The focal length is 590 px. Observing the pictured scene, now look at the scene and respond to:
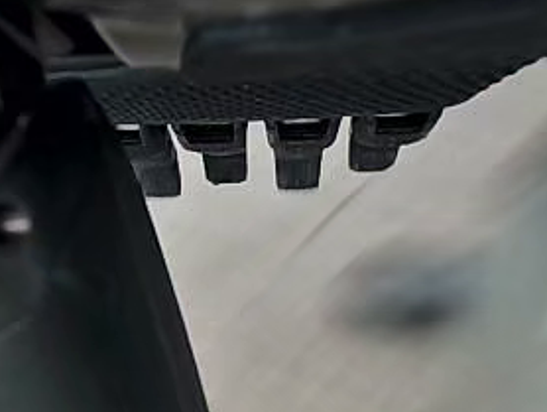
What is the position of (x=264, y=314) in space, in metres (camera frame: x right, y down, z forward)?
(-0.009, 0.111, 0.599)

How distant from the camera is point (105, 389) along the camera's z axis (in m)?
0.062

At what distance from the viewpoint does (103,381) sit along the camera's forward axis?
6.2 cm

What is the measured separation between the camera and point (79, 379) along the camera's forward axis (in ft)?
0.196

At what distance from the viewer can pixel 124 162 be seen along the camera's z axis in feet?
0.213

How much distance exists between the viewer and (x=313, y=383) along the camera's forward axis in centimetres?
57.5

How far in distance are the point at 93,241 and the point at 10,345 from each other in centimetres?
1.2

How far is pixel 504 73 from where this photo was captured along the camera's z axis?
66mm

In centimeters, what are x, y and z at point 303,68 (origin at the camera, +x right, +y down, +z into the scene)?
(0.3, -1.3, 6.0)

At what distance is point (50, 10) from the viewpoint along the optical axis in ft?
0.170

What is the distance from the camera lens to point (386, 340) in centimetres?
57.8

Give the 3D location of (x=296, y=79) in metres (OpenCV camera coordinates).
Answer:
(0.002, -0.012, 0.062)

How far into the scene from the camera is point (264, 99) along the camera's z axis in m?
0.067

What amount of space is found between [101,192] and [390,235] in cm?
56.4

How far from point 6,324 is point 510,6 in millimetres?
51
